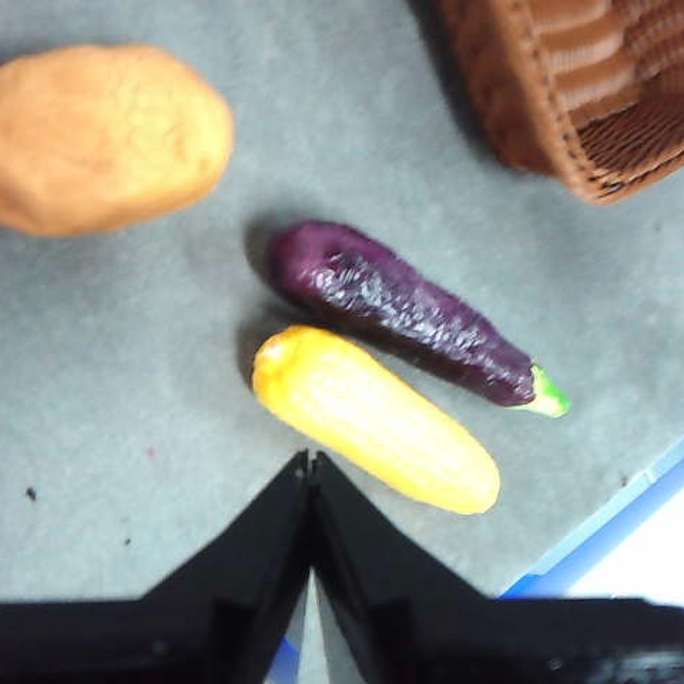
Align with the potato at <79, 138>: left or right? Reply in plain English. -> In this image, the potato at <79, 138> sits on the gripper's left.
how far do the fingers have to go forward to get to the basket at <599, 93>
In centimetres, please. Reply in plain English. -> The gripper's remaining advance to be level with the basket at <599, 93> is 28.6 centimetres.
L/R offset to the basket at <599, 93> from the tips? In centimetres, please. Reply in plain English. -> With respect to the gripper tips, the lateral displacement of the basket at <599, 93> is 16.6 centimetres right.
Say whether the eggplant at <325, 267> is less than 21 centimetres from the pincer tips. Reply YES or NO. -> YES.
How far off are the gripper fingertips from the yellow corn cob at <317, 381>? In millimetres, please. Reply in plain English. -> Distance from the claw tips to the yellow corn cob at <317, 381> is estimated at 107 millimetres.
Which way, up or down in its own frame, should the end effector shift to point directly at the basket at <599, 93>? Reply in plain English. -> For pointing at the basket at <599, 93>, the required vertical shift in the gripper's own frame is up.
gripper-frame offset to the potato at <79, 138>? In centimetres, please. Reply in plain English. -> In the end effector's own frame, reaching the potato at <79, 138> takes a move of 6.7 centimetres left, 6.1 centimetres up and 8.2 centimetres forward.
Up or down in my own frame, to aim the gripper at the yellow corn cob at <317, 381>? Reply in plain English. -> In gripper coordinates, the vertical direction toward the yellow corn cob at <317, 381> is down.
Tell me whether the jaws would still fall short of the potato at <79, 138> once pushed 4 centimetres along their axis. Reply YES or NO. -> YES.
